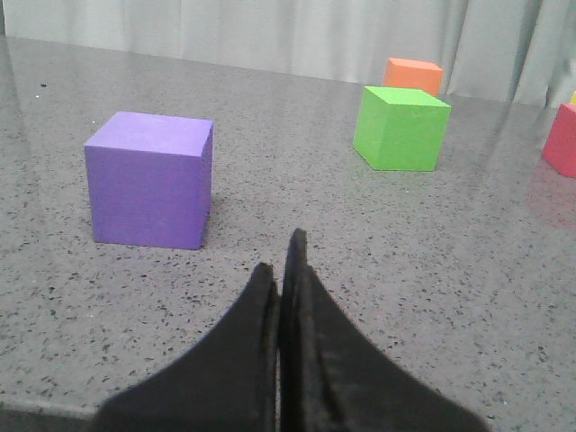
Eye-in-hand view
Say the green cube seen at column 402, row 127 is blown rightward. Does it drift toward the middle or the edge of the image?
The edge.
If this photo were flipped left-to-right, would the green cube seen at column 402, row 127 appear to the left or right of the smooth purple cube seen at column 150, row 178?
Left.
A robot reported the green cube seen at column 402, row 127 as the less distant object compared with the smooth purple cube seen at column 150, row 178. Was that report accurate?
No.
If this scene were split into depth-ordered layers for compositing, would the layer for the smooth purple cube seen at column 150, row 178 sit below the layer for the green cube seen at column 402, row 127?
No.
